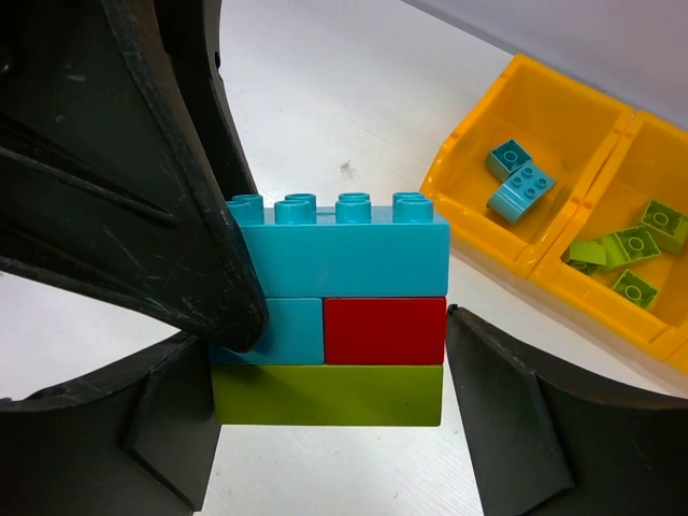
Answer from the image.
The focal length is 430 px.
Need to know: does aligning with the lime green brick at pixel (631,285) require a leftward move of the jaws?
No
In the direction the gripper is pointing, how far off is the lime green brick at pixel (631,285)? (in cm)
14.3 cm ahead.
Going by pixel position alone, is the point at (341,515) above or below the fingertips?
In the picture, the point at (341,515) is below the fingertips.
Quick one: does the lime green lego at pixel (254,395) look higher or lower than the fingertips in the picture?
In the picture, the lime green lego at pixel (254,395) appears lower than the fingertips.
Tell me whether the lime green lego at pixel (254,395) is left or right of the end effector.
Left, as far as I can tell.
